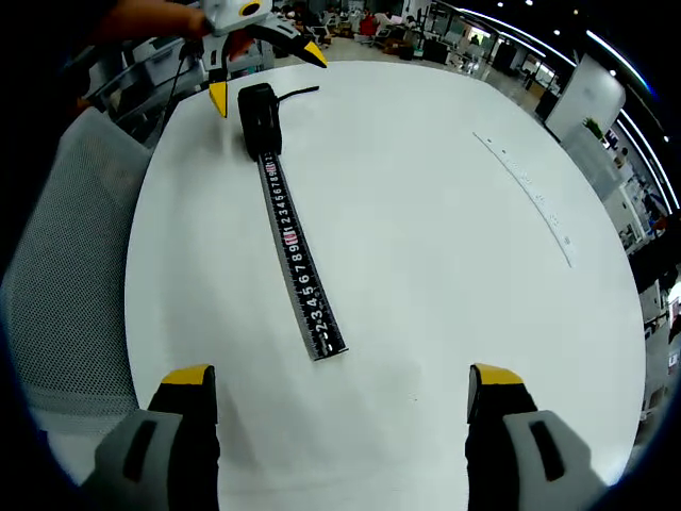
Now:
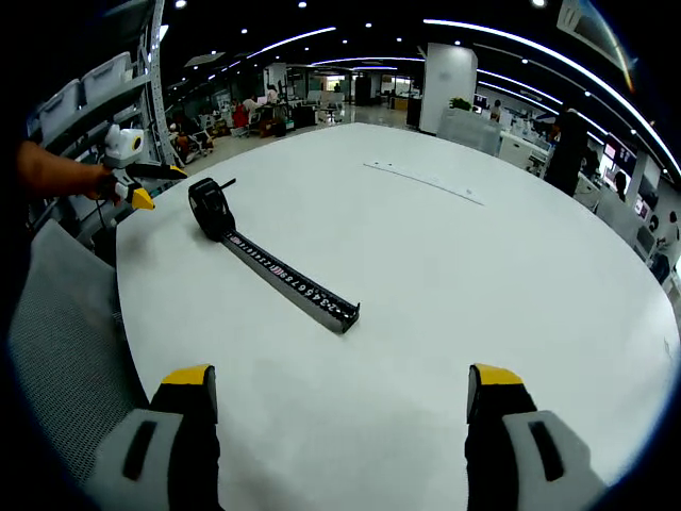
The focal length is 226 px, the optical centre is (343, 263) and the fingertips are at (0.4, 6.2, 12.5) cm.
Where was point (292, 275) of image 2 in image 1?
[303, 253]
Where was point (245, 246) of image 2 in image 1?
[276, 182]
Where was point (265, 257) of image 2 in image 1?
[289, 209]
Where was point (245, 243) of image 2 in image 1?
[278, 177]
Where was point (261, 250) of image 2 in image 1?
[288, 198]
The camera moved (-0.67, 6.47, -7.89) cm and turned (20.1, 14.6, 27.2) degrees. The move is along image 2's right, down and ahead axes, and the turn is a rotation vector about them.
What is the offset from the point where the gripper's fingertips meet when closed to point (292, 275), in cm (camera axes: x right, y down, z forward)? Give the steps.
Match in image 1: (303, 253)
Lens distortion: small
Corrected for the turn = (303, 253) rotated by (-20.1, -14.6, -27.2) degrees = (257, 373)
Parallax in y = 373 - 275 = 98 px
Pixels from centre = 373 - 263 = 110 px
Depth = (focal length × move down - pixels from centre × move ahead) / parallax = (226 × 6.47 - 110 × (-7.89)) / 98 = (1462.22 - (-867.9)) / 98 = 2330.12 / 98 = 23.8 cm
Right of the camera = (x - centre x) × depth / focal length = (292 - 343) × 23.8 / 226 = -5.4 cm
Down from the camera = (y - centre y) × depth / focal length = (275 - 263) × 23.8 / 226 = 1.3 cm
Offset = (right, down, depth) - fingertips = (-5.4, 1.3, 23.8) - (0.4, 6.2, 12.5) = (-5.8, -4.9, 11.3) cm
Between the fingers? no
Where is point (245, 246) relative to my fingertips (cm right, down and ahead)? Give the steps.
Match in image 1: (276, 182)
Lens distortion: small
Corrected for the turn = (276, 182) rotated by (-20.1, -14.6, -27.2) degrees = (198, 314)
Parallax in y = 314 - 246 = 68 px
Pixels from centre = 314 - 263 = 51 px
Depth = (focal length × move down - pixels from centre × move ahead) / parallax = (226 × 6.47 - 51 × (-7.89)) / 68 = (1462.22 - (-402.39)) / 68 = 1864.61 / 68 = 27.4 cm
Right of the camera ≈ -12.8 cm
Down from the camera ≈ -2.2 cm
Offset = (right, down, depth) - fingertips = (-12.8, -2.2, 27.4) - (0.4, 6.2, 12.5) = (-13.2, -8.4, 14.9) cm
Between the fingers? no
